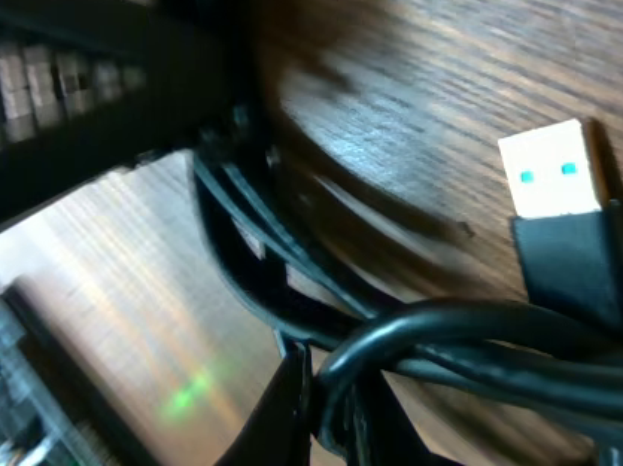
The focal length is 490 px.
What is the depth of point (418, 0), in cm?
7.7
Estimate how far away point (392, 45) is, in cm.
8.3
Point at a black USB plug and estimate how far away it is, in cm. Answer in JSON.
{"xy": [570, 225], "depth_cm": 6.9}
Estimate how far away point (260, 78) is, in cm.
10.7
